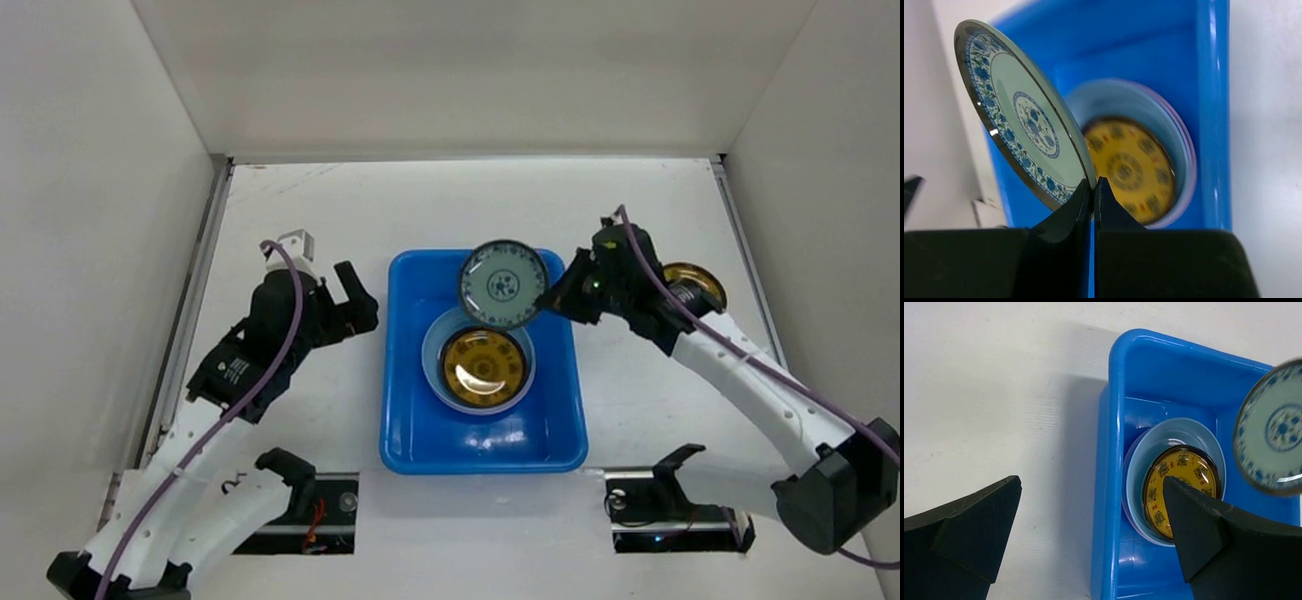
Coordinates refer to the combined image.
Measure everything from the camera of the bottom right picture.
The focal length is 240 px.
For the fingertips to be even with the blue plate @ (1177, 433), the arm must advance 18.4 centimeters.
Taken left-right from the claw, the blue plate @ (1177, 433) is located 12.1 centimeters right.
